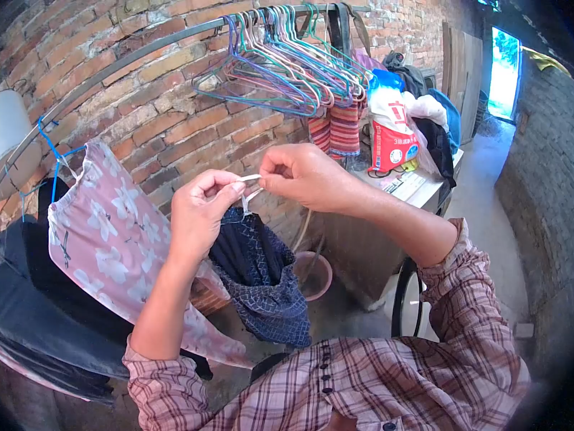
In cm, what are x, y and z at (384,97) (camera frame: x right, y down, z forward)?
(38.0, -44.2, 69.6)

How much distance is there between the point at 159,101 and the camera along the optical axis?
0.57m

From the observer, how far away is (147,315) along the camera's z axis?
22.9 cm

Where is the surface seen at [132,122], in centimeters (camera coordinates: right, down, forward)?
(-50.7, -30.0, 54.8)

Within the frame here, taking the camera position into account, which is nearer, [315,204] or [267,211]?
[315,204]

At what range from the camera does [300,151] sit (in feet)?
0.75

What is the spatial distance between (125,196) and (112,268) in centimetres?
23.5

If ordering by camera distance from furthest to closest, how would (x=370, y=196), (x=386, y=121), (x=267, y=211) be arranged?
(x=267, y=211) > (x=386, y=121) > (x=370, y=196)

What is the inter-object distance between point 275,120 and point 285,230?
0.70m

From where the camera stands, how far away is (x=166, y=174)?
74.1 cm

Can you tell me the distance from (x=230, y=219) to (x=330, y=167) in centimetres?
14.1

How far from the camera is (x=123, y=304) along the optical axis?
0.35 m

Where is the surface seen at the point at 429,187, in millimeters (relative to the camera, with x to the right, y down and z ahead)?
(568, -101, 740)

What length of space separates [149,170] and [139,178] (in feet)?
0.15

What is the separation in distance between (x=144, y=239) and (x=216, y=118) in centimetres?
49.3

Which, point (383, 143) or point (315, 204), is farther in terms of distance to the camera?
point (383, 143)

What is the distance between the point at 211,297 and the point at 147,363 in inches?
45.42

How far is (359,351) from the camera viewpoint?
0.27 metres

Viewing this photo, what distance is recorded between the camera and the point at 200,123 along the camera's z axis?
703mm

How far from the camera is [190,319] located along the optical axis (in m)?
0.63

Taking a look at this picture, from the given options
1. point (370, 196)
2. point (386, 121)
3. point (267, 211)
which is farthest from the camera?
point (267, 211)

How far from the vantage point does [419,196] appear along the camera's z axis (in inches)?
28.51

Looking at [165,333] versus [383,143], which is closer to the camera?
[165,333]
